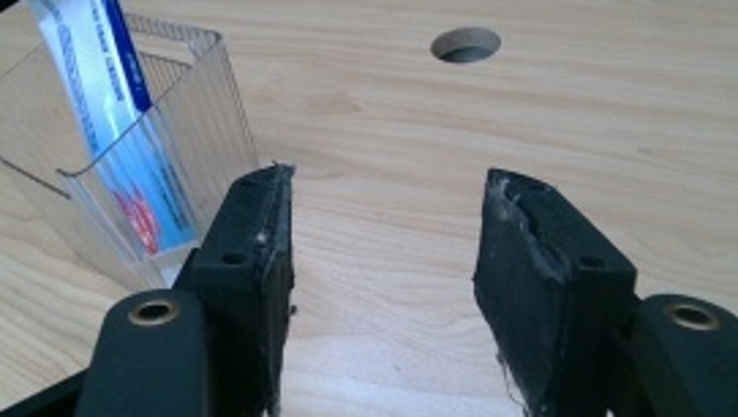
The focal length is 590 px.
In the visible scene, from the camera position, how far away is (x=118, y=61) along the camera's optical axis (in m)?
0.275

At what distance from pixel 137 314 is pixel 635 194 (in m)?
0.288

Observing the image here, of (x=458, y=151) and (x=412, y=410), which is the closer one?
(x=412, y=410)

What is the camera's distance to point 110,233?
250 mm

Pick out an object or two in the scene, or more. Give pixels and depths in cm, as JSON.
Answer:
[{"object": "packet", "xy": [91, 61], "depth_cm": 27.6}, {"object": "box", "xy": [159, 143], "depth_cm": 24.2}]

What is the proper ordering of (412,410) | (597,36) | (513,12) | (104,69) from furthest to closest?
(513,12) → (597,36) → (104,69) → (412,410)

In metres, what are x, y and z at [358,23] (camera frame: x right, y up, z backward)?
(-0.009, 0.152, -0.483)

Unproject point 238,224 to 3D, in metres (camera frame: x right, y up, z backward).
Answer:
(-0.019, -0.002, -0.083)

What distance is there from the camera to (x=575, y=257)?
7.6cm

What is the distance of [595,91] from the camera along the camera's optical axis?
370 millimetres

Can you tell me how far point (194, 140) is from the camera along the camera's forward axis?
0.259m

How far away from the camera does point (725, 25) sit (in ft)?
1.300

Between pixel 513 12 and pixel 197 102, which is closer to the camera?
pixel 197 102

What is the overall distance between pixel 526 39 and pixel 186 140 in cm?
27.1

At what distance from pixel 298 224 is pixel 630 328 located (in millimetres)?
266

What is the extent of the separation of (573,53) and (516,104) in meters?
0.068

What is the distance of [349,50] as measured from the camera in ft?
1.492

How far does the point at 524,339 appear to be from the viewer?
0.286ft
